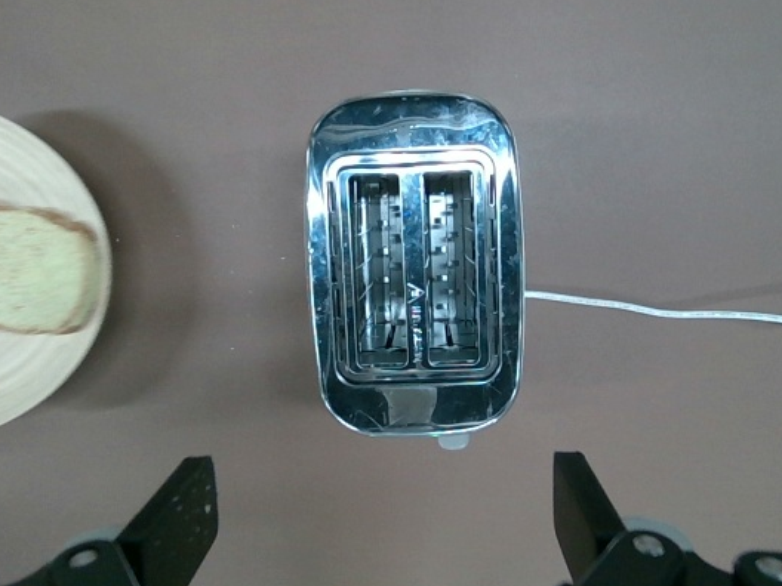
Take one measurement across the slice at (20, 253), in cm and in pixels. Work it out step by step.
Physical span ≈ 12.7 cm
Edge pixels: (11, 330), (26, 209)
Span in the image = √((26 − 11)² + (330 − 209)²) = 122 px
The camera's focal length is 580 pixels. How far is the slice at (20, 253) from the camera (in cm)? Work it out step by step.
Depth = focal length × physical span ÷ span in the image = 580 × 12.7 ÷ 122 = 60.4 cm
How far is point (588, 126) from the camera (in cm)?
57.0
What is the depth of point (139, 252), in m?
0.591
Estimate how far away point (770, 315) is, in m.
0.580
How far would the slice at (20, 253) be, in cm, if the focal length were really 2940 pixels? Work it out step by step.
Depth = focal length × physical span ÷ span in the image = 2940 × 12.7 ÷ 122 = 306.0 cm
